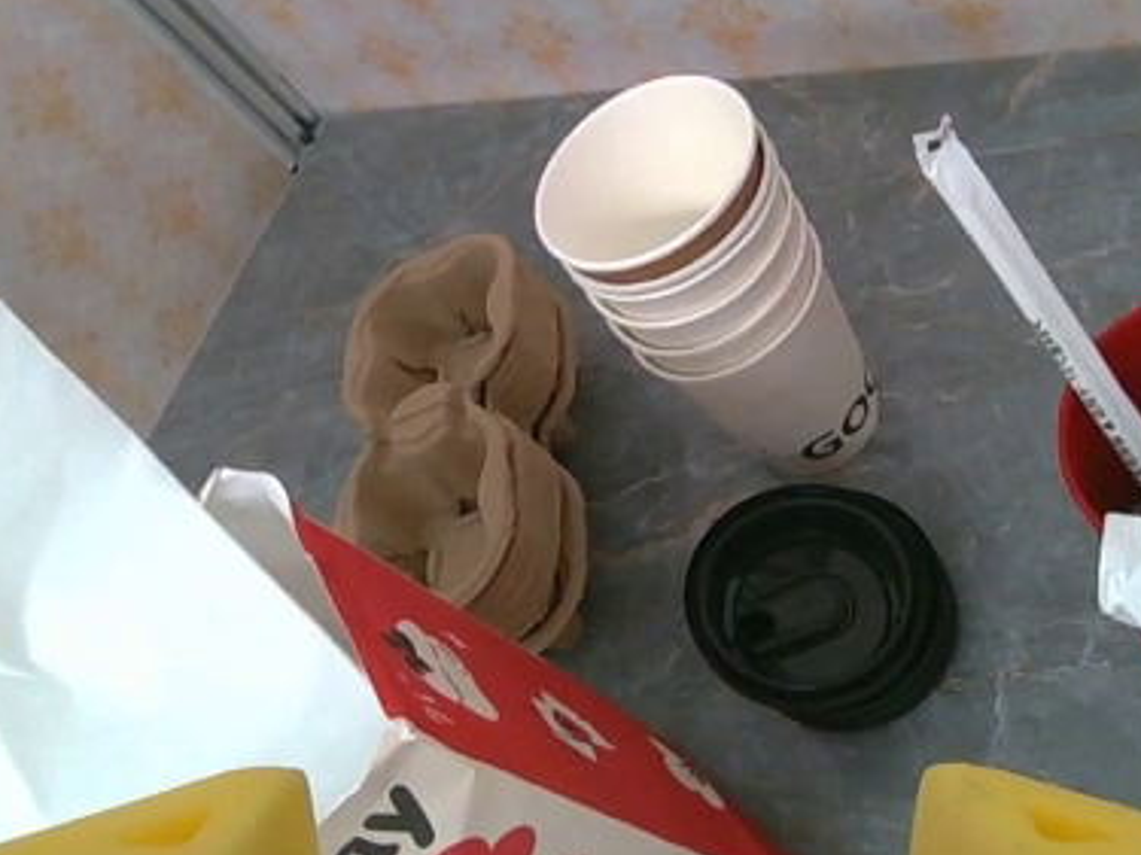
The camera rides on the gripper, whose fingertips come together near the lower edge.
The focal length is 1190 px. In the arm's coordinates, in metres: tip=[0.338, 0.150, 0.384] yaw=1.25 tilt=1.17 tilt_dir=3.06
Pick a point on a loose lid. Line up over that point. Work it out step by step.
Loose lid: pixel (823, 603)
Going straight down, the gripper lands: below the image
Error right in the image ~ -0.085 m
Error up in the image ~ 0.176 m
Image right, in the arm's axes = (cos(yaw), sin(yaw)) = (cos(1.25), sin(1.25)) = (0.315, 0.949)
Image up, in the arm's axes = (-sin(yaw), cos(yaw)) = (-0.949, 0.315)
Move = error right * image right + error up * image up = -0.085 * (0.315, 0.949) + 0.176 * (-0.949, 0.315) = (-0.194, -0.025) m
New position = tip + move = (0.338, 0.150) + (-0.194, -0.025) = (0.144, 0.125) m
Distance to move = sqrt((-0.194)**2 + (-0.025)**2) = 0.196 m
Lined up to begin with (within 0.02 m)? 0.196 >= 0.02, so no
